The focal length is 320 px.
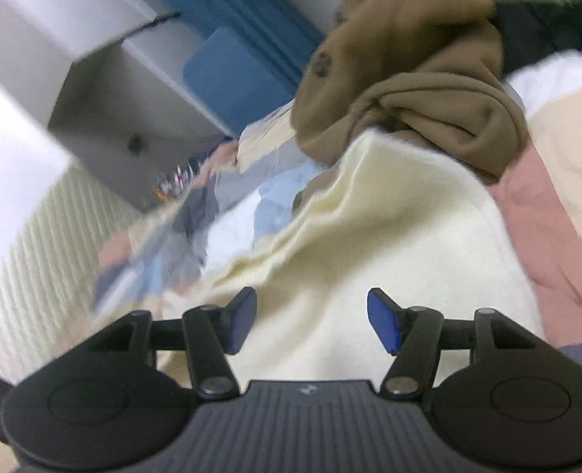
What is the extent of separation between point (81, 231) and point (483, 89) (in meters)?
1.45

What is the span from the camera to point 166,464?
37 millimetres

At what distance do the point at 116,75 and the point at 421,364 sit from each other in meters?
1.85

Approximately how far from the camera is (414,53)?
297 millimetres

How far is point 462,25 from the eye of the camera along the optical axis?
255 millimetres

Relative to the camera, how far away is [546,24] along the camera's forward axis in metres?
0.20

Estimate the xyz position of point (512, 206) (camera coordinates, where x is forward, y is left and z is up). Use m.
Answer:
(0.202, -0.174, 0.022)

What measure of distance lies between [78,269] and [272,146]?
96.7 centimetres

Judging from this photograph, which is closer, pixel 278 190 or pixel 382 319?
pixel 382 319

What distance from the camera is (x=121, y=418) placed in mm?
44

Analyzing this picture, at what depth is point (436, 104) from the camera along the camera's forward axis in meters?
0.24

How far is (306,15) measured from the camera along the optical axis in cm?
203.2

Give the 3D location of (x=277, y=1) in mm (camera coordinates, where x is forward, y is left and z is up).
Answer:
(1885, 131, 1765)

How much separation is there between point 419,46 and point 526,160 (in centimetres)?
18.6

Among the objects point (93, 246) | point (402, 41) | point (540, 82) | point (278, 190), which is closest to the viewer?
point (540, 82)

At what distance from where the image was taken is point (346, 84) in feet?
1.19

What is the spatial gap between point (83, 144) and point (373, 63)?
162.0 cm

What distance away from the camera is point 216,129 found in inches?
68.53

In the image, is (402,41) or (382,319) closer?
(382,319)

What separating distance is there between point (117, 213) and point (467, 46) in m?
1.50

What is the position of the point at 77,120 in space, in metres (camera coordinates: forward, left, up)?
(1.356, 1.196, 0.615)

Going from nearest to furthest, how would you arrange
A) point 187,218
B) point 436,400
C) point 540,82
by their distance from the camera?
1. point 436,400
2. point 540,82
3. point 187,218

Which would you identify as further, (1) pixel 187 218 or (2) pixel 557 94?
(1) pixel 187 218
